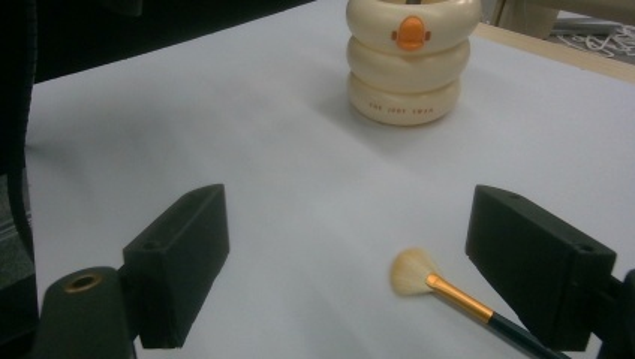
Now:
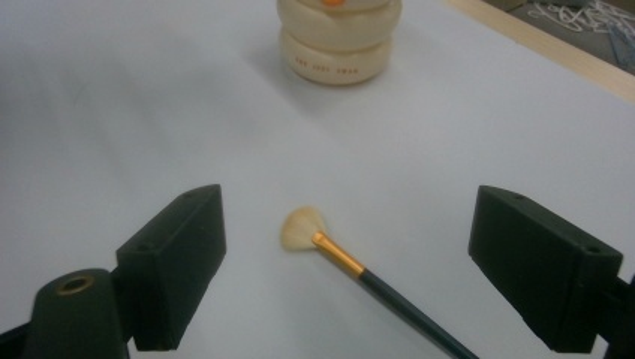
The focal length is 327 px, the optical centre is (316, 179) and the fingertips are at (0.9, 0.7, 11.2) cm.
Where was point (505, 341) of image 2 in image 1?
out of view
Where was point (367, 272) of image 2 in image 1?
[498, 317]
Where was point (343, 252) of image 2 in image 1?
[464, 294]
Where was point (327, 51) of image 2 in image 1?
[400, 94]
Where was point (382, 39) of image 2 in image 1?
[452, 80]
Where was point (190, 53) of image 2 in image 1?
[263, 106]
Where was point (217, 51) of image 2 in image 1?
[287, 103]
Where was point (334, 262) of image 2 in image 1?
[455, 306]
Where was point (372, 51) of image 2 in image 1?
[442, 91]
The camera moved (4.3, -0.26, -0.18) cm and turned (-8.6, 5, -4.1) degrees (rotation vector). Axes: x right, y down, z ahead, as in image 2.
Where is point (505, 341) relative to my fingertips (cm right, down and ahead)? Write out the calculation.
Same point in image 1: out of view, so can't triangulate
Estimated depth ≈ 16.5 cm
Right of the camera = (x - centre x) × depth / focal length = (505 - 316) × 16.5 / 327 = 9.5 cm
Down from the camera = (y - centre y) × depth / focal length = (341 - 179) × 16.5 / 327 = 8.2 cm
From the fingertips = (right, down, depth) - fingertips = (9.5, 8.2, 16.5) - (0.9, 0.7, 11.2) = (8.6, 7.5, 5.3) cm
Would the fingertips close on that exact spot? no
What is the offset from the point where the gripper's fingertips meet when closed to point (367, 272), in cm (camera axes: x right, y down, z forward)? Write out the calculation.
Same point in image 1: (498, 317)
Lens distortion: small
Corrected for the turn = (498, 317) rotated by (8.6, -5, 4.1) degrees = (447, 268)
Parallax in x = 447 - 367 = 80 px
Pixels from centre = 447 - 316 = 131 px
Depth = (focal length × move right - pixels from centre × move ahead) / parallax = (327 × 4.3 - 131 × (-0.18)) / 80 = (1406.1 - (-23.58)) / 80 = 1429.68 / 80 = 17.9 cm
Right of the camera = (x - centre x) × depth / focal length = (367 - 316) × 17.9 / 327 = 2.8 cm
Down from the camera = (y - centre y) × depth / focal length = (272 - 179) × 17.9 / 327 = 5.1 cm
From the fingertips = (right, down, depth) - fingertips = (2.8, 5.1, 17.9) - (0.9, 0.7, 11.2) = (1.9, 4.4, 6.7) cm
Would the fingertips close on that exact spot? no
